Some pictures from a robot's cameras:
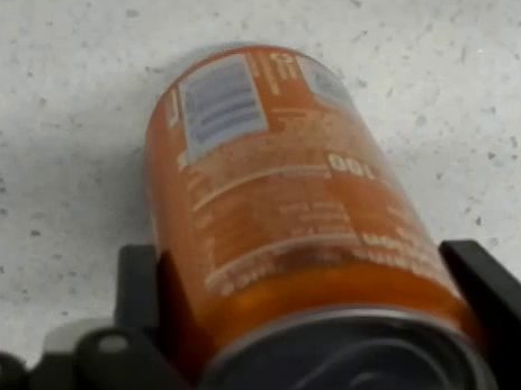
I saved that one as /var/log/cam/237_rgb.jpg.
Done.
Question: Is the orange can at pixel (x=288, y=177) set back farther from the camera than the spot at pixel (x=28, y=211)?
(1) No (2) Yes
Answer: 1

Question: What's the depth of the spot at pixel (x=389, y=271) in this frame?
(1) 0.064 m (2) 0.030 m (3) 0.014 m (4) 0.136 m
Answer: 4

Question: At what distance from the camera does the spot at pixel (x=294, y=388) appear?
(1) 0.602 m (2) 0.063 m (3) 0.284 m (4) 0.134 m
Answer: 4

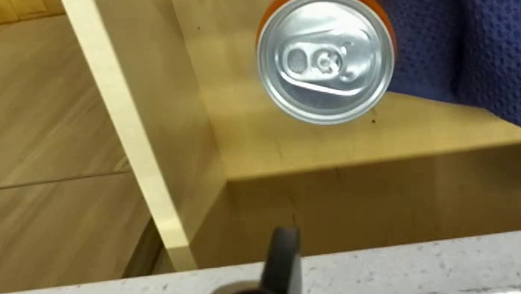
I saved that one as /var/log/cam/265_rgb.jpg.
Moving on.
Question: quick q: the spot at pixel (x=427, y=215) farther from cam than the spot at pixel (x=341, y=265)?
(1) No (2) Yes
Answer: 2

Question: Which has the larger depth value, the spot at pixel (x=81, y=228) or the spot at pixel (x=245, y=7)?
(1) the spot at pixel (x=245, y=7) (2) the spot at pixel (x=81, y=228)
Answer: 2

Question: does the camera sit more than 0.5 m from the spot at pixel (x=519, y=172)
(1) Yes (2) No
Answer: 2

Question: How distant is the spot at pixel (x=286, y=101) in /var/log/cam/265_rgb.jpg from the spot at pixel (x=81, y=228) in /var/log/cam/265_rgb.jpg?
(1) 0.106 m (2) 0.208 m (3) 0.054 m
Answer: 2

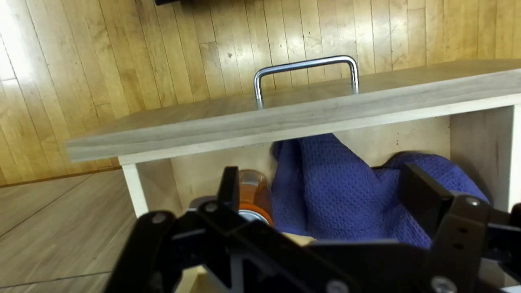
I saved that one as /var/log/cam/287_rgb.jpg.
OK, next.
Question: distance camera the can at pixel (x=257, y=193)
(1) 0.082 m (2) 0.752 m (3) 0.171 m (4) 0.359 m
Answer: 4

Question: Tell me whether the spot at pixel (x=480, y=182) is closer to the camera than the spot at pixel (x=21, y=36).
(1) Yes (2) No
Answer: 1

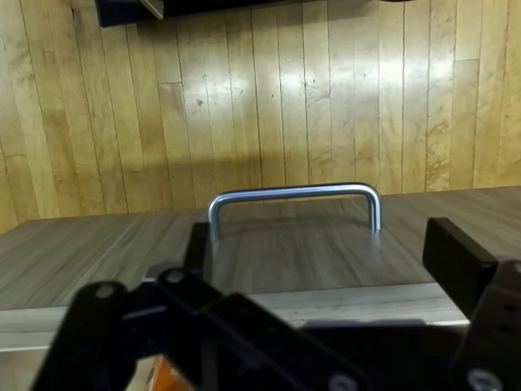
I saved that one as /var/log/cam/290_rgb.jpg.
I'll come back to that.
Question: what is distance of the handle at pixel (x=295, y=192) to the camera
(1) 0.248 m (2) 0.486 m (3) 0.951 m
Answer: 1

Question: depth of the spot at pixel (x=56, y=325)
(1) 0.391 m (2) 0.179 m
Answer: 2

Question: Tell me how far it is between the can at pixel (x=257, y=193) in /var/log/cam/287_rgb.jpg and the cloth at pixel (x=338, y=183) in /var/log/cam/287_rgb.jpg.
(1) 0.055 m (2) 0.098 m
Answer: 2

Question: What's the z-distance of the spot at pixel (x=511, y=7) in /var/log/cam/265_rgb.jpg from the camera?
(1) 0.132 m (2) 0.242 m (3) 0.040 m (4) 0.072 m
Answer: 2

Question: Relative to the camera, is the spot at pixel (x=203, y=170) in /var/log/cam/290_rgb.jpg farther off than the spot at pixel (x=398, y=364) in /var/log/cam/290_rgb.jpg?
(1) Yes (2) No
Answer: 1

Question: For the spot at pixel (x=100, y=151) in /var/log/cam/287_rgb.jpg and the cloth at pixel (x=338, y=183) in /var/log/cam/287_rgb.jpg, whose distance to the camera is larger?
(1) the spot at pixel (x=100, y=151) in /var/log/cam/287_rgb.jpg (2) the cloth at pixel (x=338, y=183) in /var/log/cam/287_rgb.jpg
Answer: 2

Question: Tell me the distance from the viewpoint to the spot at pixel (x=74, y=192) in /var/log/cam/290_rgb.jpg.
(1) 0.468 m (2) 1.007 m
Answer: 2

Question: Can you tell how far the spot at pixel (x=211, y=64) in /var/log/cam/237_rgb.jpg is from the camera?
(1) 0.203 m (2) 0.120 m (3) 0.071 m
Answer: 1

